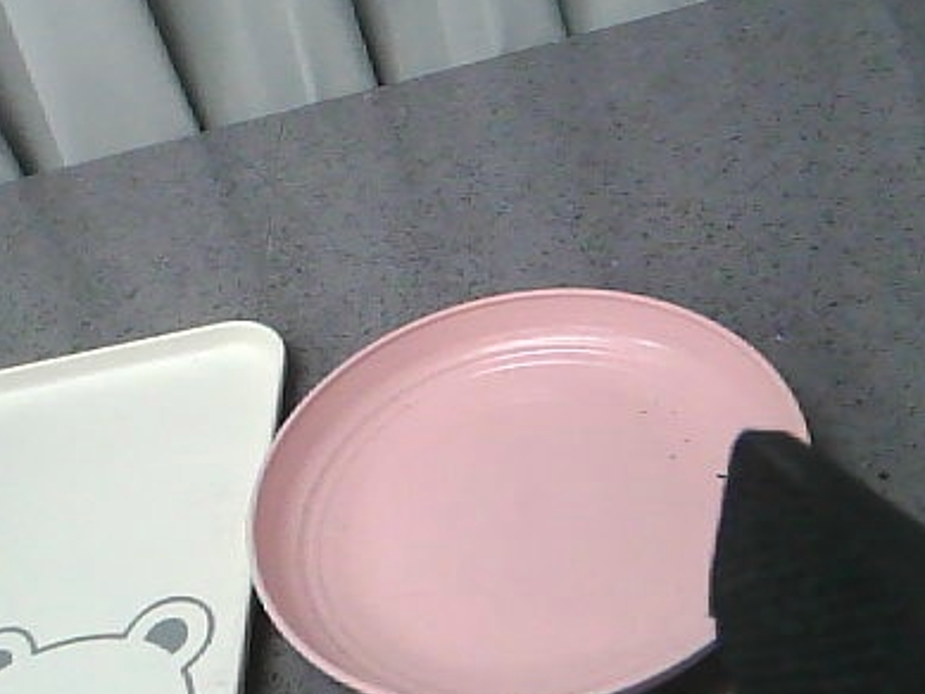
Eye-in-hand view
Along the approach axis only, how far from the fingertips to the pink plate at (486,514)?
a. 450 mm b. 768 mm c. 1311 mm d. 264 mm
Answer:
d
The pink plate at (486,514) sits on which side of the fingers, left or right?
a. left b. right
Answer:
b
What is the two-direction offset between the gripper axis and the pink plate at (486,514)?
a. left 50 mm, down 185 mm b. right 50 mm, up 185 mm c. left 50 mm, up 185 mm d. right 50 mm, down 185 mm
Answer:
d
